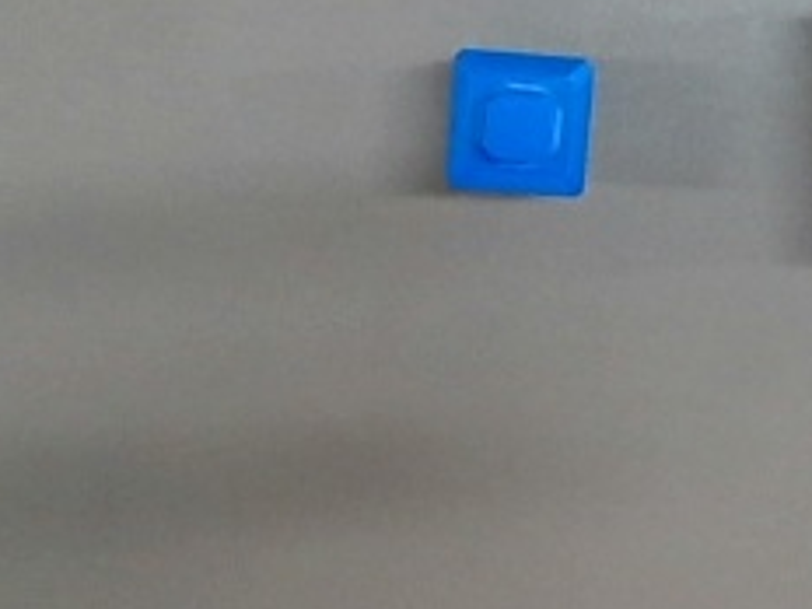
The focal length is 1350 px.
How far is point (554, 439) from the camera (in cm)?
52.6
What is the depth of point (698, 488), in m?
0.529
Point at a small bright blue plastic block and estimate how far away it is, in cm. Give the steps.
Location: (523, 110)
Endpoints: (515, 194), (525, 54)
Span in pixels = √((525 - 515)² + (194 - 54)²) = 140 px
Actual span ≈ 4.6 cm
Depth = focal length × actual span / span in pixels = 1350 × 4.6 / 140 = 44.4 cm
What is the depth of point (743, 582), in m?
0.534
